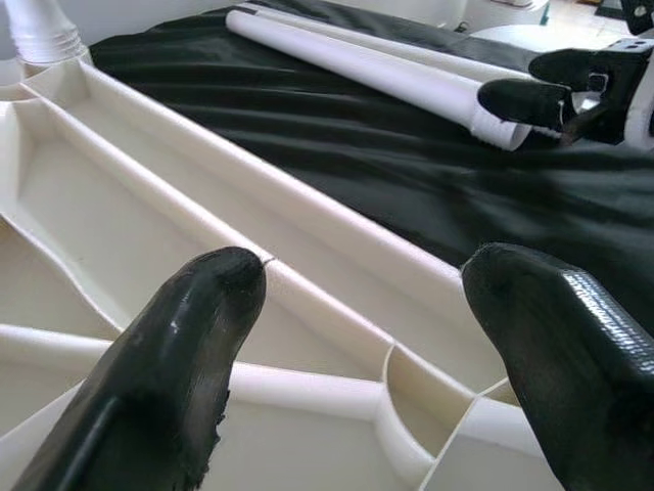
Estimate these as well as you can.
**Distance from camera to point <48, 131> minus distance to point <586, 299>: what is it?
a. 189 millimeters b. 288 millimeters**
b

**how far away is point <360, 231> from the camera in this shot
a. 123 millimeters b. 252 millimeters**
b

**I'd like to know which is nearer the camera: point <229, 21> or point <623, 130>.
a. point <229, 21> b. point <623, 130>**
b

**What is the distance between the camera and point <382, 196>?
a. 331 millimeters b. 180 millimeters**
a

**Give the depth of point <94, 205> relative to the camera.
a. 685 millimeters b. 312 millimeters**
b

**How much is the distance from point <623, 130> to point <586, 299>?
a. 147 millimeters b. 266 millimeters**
b

